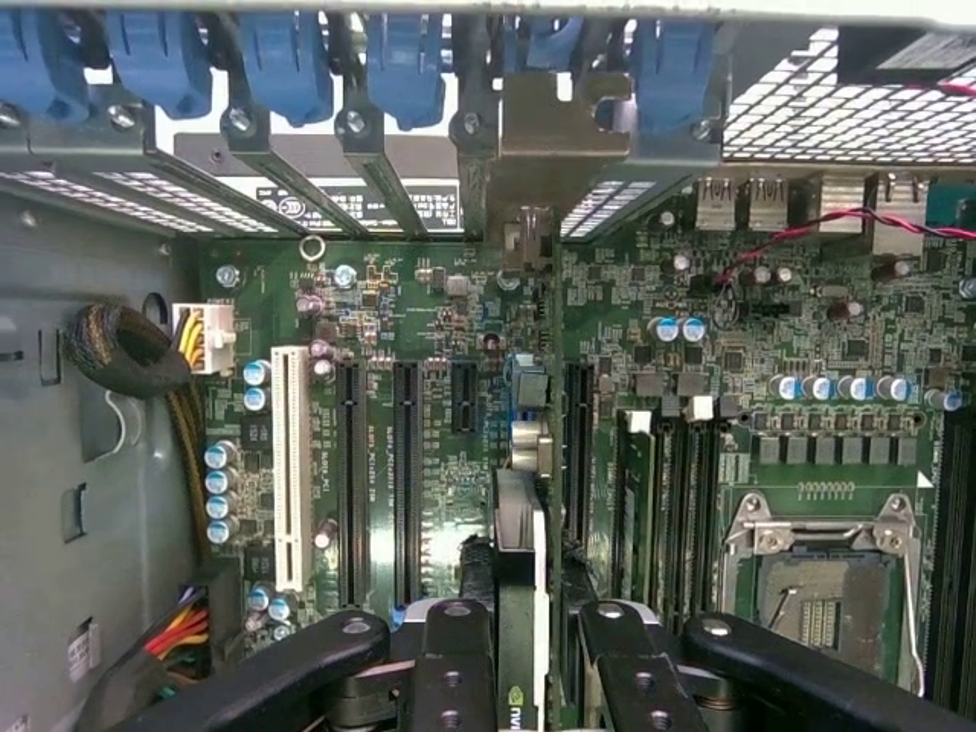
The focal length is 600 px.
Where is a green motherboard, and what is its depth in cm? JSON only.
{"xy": [444, 305], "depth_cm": 21.6}
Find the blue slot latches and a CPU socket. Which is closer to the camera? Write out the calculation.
Blue slot latches: at (404, 63), depth ≈ 9.1 cm
CPU socket: at (816, 572), depth ≈ 22.4 cm
Compare the depths: 9.1 < 22.4
Closer to the camera: blue slot latches
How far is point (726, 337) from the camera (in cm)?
21.8
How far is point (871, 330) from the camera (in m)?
0.219
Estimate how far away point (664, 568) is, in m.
0.223
